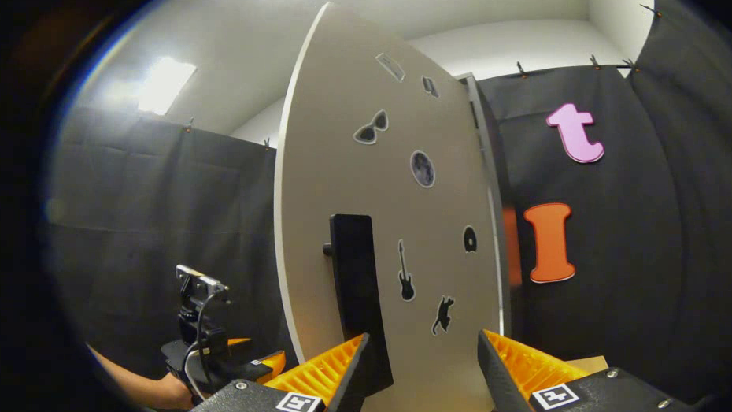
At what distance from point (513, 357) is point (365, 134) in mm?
207

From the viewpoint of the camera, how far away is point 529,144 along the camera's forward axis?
2.277ft

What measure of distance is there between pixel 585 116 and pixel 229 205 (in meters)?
1.433

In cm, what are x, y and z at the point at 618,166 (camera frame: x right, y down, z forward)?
(78.7, -16.9, 49.4)

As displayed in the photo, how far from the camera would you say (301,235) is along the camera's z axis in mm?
147

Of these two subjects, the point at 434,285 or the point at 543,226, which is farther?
the point at 543,226

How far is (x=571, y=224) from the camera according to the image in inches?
22.70

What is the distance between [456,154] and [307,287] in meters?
0.279

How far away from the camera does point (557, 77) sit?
65.4 centimetres

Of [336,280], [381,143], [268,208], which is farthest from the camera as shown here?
[268,208]

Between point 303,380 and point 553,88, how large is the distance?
1099 millimetres

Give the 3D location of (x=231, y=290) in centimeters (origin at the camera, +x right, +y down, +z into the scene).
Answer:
(-62.1, 40.0, 95.9)

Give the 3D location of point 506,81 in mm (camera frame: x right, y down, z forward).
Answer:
(522, -582, 778)

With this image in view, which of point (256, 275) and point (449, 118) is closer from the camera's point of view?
point (449, 118)

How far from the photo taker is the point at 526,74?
0.732m

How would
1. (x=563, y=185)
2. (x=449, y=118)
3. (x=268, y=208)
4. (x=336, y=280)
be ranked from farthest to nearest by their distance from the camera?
(x=268, y=208) → (x=563, y=185) → (x=449, y=118) → (x=336, y=280)

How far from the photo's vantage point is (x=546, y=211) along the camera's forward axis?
2.070ft

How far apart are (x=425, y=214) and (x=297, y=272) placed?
0.146 meters

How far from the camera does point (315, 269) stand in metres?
0.147

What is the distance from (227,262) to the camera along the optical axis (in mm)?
966

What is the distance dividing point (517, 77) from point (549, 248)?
0.764m

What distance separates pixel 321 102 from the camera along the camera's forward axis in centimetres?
18.1

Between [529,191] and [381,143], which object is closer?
[381,143]
